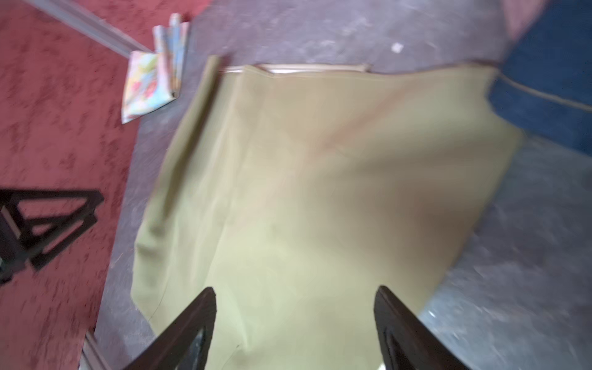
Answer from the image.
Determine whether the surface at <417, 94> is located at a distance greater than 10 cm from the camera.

yes

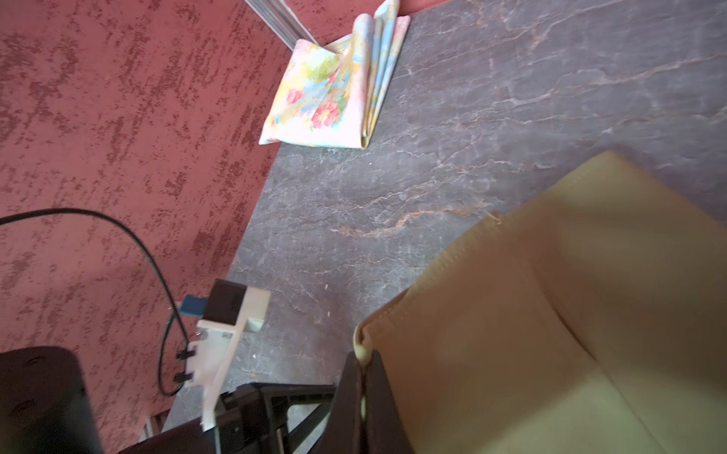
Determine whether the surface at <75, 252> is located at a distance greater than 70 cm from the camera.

no

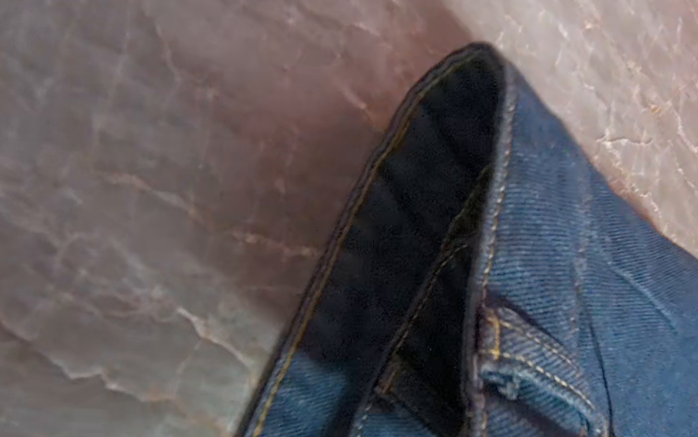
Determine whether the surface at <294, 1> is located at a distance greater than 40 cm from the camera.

no

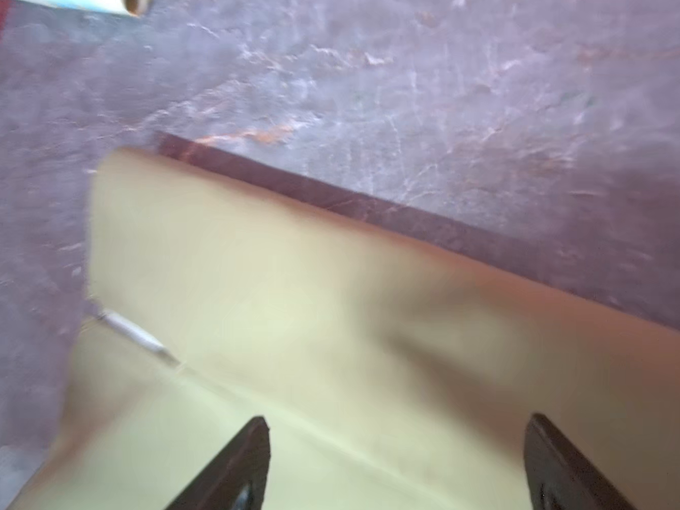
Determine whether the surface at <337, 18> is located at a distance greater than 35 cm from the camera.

no

